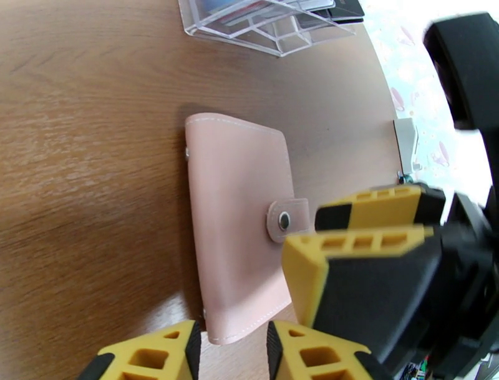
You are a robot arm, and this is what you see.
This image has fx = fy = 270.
Compute the distance along the gripper's forward axis from the finger tips to the pale pink card holder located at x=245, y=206. Measure in cm. Digits only.
=> 4.6
How far left or right of the fingertips is the metal snap stud located at x=284, y=219? Measure in cm. Digits only. Positive means right.
=> +2.2
in gripper-cam coordinates, is the metal snap stud located at x=284, y=219 an up move or a down move?
=> up
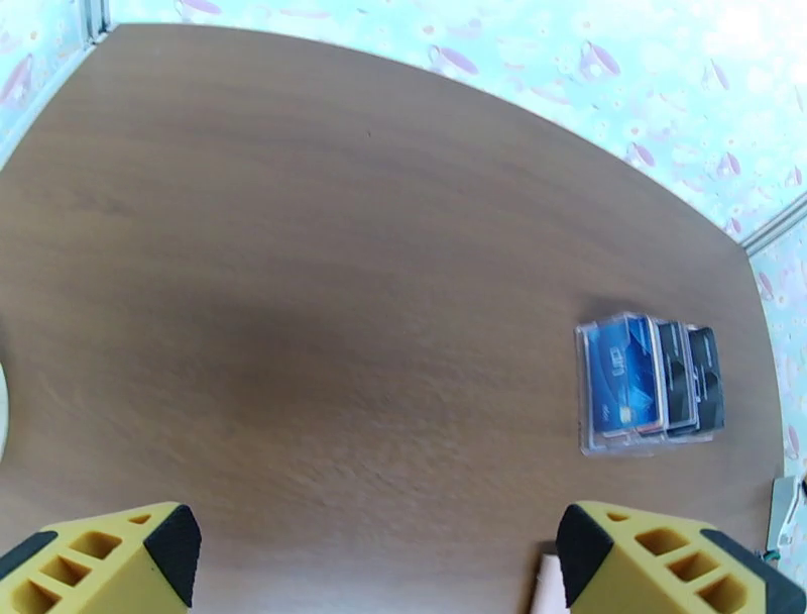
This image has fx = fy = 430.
Compute the distance along the gripper's forward axis from the finger tips to the bluish card located at x=623, y=382. Measure in cm. Digits only.
=> 17.0
How far left or right of the fingertips is the bluish card located at x=623, y=382? Measure in cm. Digits only. Count right as positive.
=> +17.9
